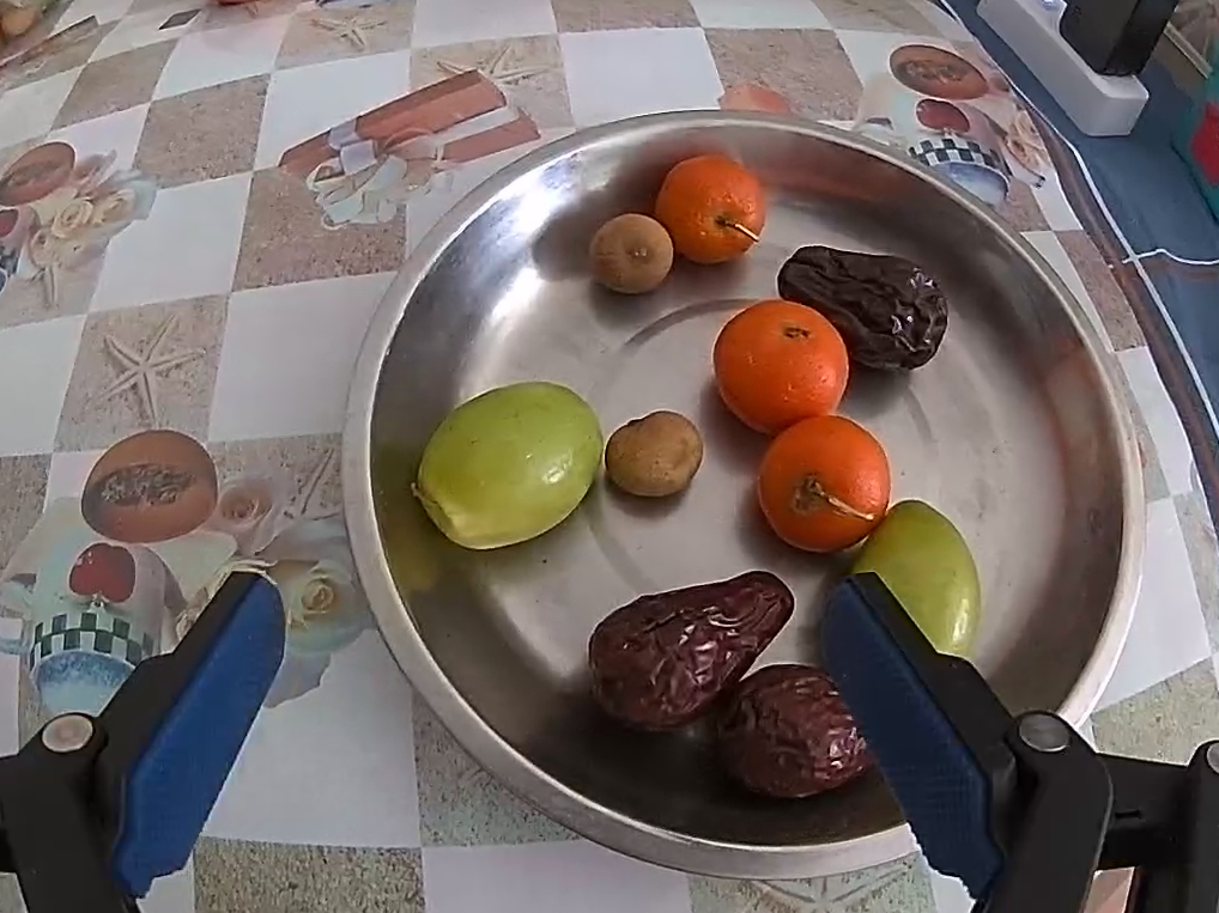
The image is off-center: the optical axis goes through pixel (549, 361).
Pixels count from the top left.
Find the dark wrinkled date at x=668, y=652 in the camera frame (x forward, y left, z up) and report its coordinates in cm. (15.7, -2.7, -6.1)
